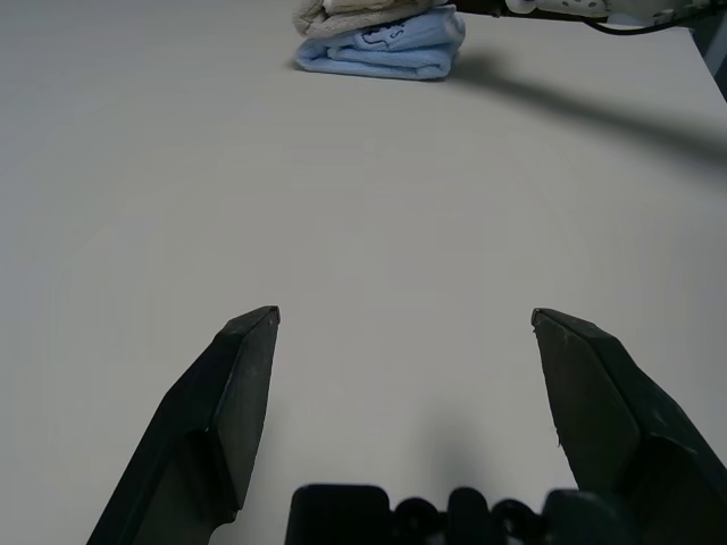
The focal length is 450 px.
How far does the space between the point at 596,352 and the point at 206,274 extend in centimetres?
21.1

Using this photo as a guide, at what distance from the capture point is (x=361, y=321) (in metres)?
0.226

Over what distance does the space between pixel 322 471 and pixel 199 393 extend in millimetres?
104

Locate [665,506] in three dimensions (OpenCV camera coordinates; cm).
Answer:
(4.8, 3.7, 7.2)

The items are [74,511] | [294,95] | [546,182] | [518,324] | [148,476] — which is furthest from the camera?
[294,95]

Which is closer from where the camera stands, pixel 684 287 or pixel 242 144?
pixel 684 287

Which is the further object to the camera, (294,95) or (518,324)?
(294,95)

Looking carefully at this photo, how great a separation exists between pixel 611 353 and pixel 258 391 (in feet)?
0.253

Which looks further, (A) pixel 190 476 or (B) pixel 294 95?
(B) pixel 294 95

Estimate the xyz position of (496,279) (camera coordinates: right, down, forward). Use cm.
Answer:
(7.4, 0.1, 25.1)

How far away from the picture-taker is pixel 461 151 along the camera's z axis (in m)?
0.369

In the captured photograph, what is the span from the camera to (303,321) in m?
0.225

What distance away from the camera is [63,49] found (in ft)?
1.947

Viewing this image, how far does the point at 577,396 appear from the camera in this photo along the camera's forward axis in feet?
0.313

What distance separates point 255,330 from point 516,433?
0.417 ft

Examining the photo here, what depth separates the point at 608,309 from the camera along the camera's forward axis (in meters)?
0.234

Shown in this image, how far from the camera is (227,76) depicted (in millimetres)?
507

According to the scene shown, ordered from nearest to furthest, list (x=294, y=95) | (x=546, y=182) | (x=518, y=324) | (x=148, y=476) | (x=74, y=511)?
(x=148, y=476) < (x=74, y=511) < (x=518, y=324) < (x=546, y=182) < (x=294, y=95)

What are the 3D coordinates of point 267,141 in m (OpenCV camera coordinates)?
(-0.083, -0.118, 0.381)

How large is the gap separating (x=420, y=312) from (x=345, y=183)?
0.452ft

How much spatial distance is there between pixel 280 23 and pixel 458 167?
0.518 meters

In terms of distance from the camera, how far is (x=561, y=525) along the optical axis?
0.060 meters

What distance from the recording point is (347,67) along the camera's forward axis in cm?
50.7
